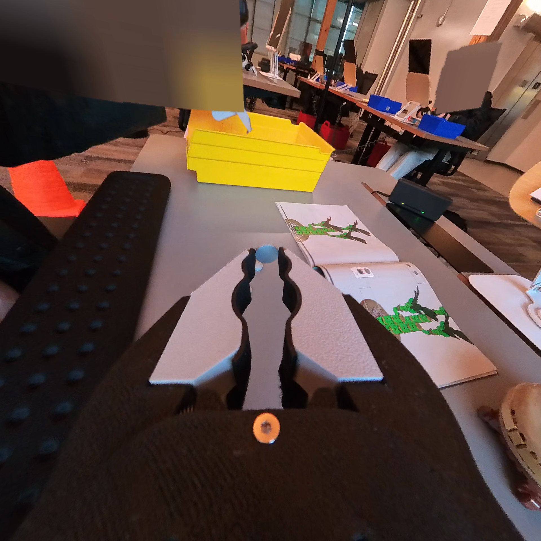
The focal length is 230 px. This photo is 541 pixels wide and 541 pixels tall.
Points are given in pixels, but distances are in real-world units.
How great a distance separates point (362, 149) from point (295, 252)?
3388 mm

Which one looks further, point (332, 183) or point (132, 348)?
point (332, 183)

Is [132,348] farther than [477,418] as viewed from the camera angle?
No

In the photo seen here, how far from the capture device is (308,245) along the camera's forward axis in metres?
0.382

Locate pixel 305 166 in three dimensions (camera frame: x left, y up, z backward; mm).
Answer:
(-76, 222, -485)

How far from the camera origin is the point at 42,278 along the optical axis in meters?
0.219

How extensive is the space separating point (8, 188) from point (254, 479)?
6.796ft

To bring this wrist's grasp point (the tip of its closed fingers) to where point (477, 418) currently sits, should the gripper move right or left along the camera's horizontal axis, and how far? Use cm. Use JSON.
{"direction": "right", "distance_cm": 20.9}

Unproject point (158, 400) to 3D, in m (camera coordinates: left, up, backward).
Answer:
(0.029, -0.034, -0.059)

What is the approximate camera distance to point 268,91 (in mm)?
1486

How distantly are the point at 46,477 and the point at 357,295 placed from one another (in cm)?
31.2

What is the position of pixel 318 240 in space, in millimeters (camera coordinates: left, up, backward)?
(-84, 53, -399)

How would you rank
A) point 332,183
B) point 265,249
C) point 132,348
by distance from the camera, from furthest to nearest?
point 332,183
point 265,249
point 132,348

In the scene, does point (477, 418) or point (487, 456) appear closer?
point (487, 456)

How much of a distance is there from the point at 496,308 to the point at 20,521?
54.6 cm

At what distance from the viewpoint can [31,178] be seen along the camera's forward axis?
109.0 cm

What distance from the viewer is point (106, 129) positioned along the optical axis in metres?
0.366

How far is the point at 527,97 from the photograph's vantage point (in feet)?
15.835

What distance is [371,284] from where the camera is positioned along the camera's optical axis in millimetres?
320

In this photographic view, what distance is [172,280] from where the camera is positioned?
27.3cm

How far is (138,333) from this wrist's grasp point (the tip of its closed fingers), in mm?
161

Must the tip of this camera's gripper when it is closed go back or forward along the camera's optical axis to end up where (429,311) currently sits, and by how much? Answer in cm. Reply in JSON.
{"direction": "forward", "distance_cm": 16.7}

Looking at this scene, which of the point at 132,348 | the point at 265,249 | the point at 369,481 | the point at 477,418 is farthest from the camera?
the point at 477,418

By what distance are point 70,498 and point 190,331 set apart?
0.043 m

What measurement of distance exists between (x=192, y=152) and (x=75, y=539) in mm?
474

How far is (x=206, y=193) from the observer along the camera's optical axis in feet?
1.443

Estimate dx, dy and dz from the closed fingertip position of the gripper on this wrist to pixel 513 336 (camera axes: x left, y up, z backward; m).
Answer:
(-0.347, -0.107, -0.169)
